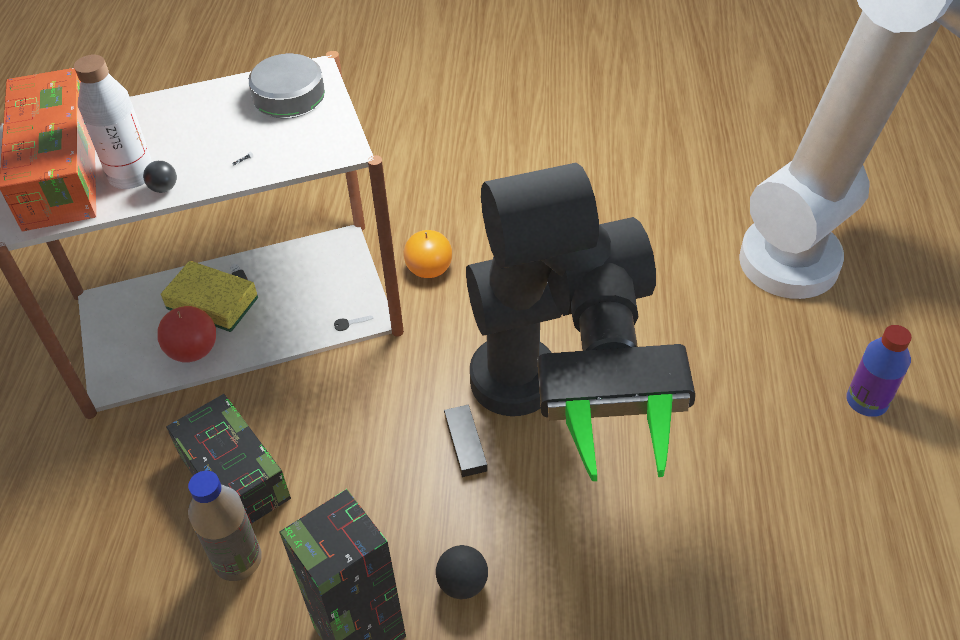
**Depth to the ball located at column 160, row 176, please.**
Maybe 3.4 ft.

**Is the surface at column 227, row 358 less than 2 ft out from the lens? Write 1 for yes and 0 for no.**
0

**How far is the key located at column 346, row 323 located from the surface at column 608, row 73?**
It comes to 2.2 ft.

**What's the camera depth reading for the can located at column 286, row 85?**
Roughly 3.7 ft from the viewpoint.

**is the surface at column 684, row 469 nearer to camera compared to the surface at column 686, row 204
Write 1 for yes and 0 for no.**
1

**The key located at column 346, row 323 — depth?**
Estimated at 4.4 ft.

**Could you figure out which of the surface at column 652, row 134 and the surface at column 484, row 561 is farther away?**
I think the surface at column 652, row 134.

